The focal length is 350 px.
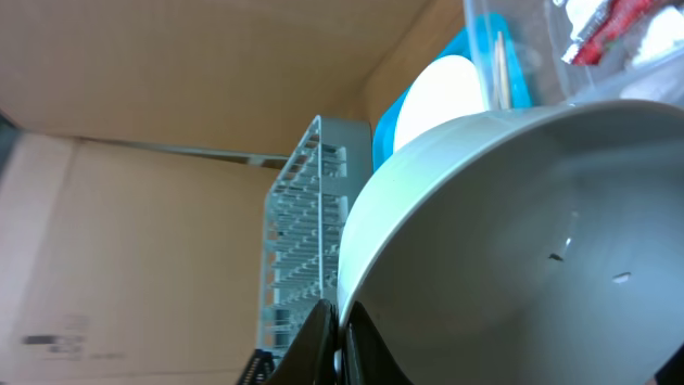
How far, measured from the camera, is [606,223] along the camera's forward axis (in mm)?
119

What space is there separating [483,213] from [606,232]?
41 mm

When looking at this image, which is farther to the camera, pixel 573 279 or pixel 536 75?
pixel 536 75

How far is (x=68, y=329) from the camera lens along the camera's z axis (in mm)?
900

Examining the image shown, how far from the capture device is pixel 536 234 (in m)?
0.130

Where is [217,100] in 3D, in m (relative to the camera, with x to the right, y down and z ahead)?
(-0.283, -0.210, 0.794)

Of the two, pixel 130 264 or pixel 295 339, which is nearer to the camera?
pixel 295 339

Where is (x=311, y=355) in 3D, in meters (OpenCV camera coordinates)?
(-0.006, 0.030, 0.064)

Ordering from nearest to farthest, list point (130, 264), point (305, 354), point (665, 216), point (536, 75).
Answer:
1. point (305, 354)
2. point (665, 216)
3. point (536, 75)
4. point (130, 264)

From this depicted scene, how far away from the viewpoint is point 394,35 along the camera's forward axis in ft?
1.991

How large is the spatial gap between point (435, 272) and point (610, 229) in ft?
0.196

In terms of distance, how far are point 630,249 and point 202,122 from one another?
91.5cm

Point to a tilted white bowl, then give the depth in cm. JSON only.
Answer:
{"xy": [515, 246], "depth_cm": 13.3}

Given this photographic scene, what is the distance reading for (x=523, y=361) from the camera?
5.12 inches

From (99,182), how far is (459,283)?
1180mm

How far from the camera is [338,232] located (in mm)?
591

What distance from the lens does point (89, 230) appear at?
984 millimetres

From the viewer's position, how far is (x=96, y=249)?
3.204ft
